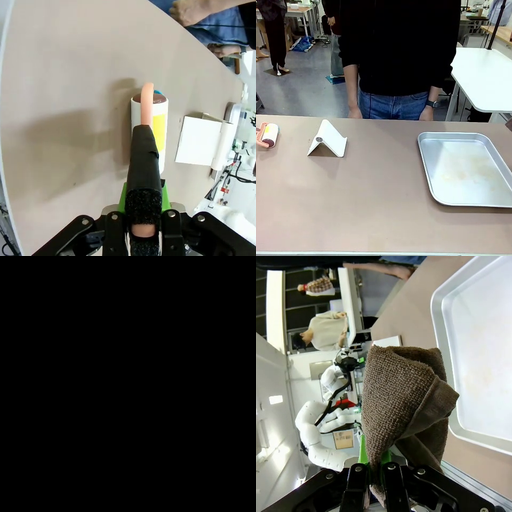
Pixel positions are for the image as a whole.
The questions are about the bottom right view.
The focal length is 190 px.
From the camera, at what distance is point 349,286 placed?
1.912 metres

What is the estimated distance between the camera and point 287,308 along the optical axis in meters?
5.414

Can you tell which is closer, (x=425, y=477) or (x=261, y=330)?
(x=425, y=477)

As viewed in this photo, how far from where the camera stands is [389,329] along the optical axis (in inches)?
34.49

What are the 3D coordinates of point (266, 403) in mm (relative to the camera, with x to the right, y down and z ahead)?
(-2389, 380, 3461)

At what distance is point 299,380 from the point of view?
18.397ft

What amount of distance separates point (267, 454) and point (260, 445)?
313 millimetres

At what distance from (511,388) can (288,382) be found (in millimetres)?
6074

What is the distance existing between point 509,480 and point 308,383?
596.1cm

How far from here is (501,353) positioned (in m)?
0.309

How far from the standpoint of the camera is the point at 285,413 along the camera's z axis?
4.724 metres

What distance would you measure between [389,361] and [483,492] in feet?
1.482

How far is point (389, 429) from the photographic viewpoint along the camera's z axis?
0.375ft

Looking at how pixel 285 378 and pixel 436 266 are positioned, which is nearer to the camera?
pixel 436 266

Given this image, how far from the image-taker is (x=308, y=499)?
0.077m

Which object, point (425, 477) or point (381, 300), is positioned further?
point (381, 300)

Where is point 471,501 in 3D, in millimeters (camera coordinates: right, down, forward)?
(42, 54, 73)
